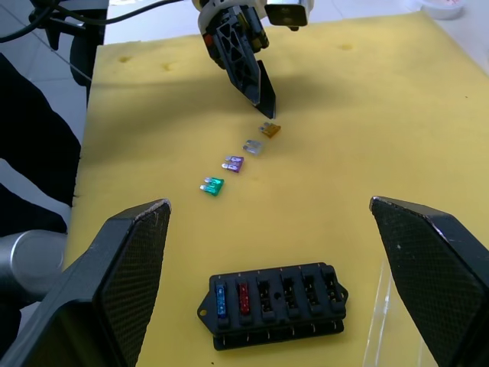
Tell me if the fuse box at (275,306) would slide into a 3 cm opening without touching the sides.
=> No.
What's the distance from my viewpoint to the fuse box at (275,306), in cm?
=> 19.5 cm.
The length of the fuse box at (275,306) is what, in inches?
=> 4.3 in.
